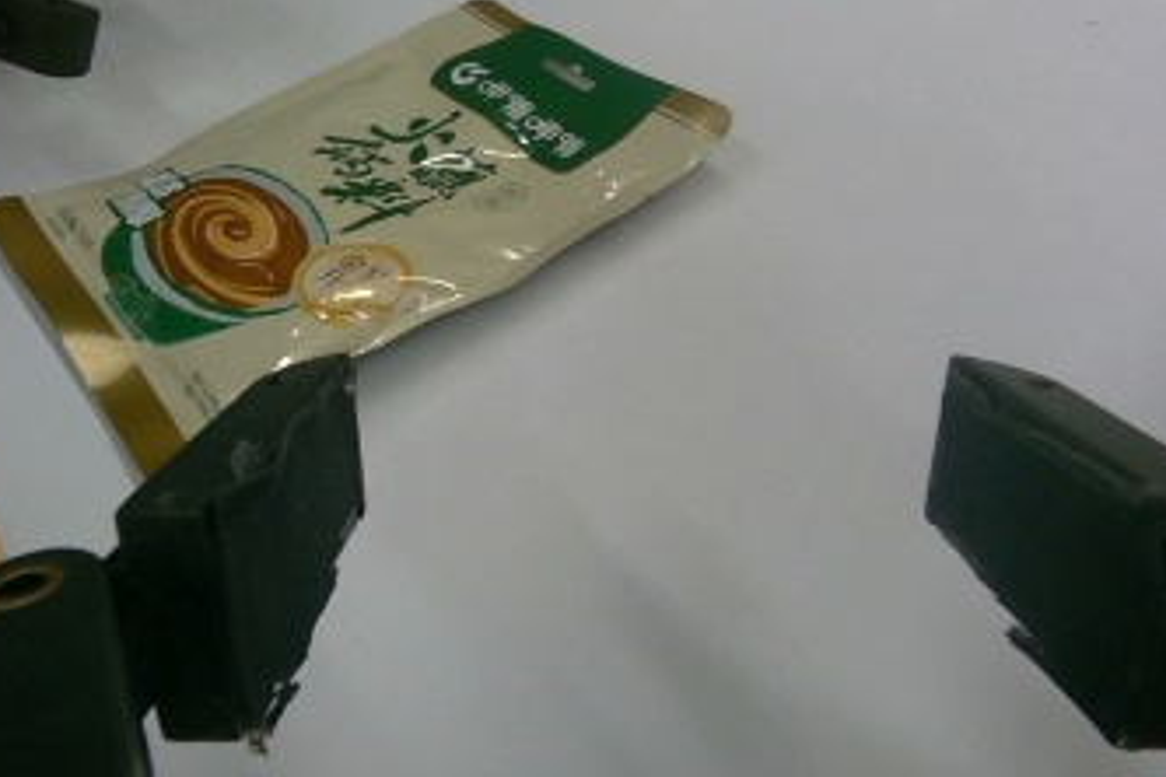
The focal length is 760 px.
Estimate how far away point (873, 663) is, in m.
0.15
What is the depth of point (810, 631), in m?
0.16
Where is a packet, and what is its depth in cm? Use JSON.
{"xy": [386, 190], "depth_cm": 21.8}
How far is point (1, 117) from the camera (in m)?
0.26
